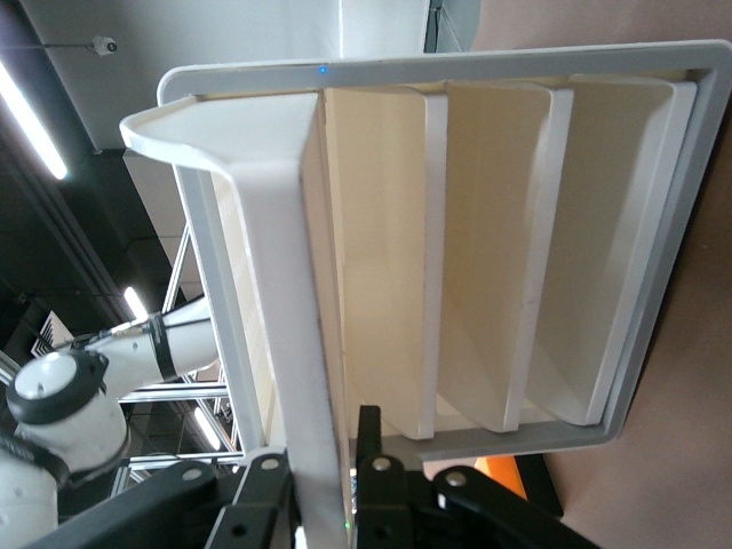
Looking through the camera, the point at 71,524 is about 10 cm away.
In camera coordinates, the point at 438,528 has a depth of 11 cm.
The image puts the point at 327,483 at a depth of 11 cm.
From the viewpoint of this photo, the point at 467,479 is 11 cm away.
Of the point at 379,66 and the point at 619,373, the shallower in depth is the point at 379,66.
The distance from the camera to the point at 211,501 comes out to 11 cm.
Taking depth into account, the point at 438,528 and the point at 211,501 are 6 cm apart.
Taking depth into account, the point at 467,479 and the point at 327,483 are 4 cm apart.
